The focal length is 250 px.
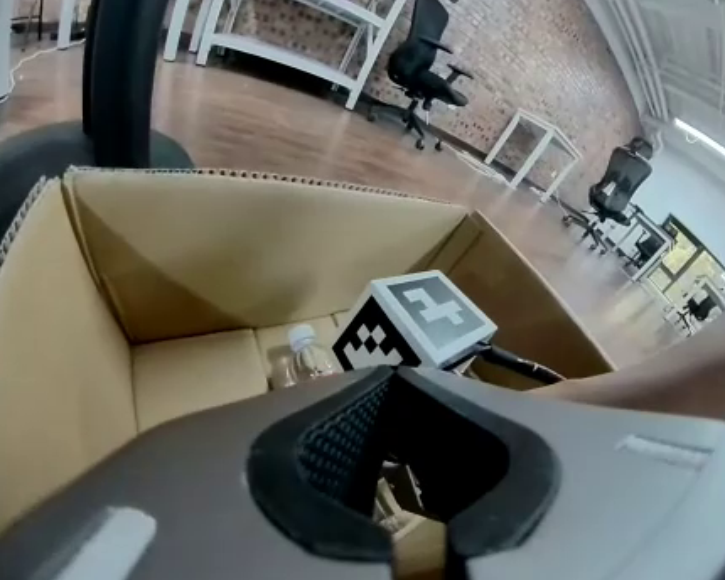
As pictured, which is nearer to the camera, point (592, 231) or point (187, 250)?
point (187, 250)

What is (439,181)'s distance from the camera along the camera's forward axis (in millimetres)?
1103

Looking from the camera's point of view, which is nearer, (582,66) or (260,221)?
(260,221)

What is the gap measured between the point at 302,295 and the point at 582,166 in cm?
494.1

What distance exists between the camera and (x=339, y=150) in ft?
2.75

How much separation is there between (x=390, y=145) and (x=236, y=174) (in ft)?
4.06

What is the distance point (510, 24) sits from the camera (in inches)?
51.60

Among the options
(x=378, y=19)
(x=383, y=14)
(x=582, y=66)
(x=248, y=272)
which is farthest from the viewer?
(x=582, y=66)

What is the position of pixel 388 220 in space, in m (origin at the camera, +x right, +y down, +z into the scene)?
(0.027, -0.073, 0.255)

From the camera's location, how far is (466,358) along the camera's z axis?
0.434ft

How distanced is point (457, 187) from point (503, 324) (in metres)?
1.09

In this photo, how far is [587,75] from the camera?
169.3 cm

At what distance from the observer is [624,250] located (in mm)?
3349

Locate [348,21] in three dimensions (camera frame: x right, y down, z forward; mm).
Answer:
(-178, -1979, 1252)

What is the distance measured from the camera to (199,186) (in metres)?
0.15

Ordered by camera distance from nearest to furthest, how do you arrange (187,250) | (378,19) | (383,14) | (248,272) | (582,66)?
(187,250), (248,272), (378,19), (383,14), (582,66)

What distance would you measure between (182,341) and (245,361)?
72mm

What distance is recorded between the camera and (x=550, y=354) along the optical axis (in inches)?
9.72

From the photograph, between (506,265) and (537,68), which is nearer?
(506,265)

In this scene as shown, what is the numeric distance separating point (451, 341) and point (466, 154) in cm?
268.2

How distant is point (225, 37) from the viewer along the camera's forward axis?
92.6cm

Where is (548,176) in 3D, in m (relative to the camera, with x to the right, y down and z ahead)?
(2.861, -1.671, 2.991)

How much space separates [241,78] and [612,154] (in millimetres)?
3398
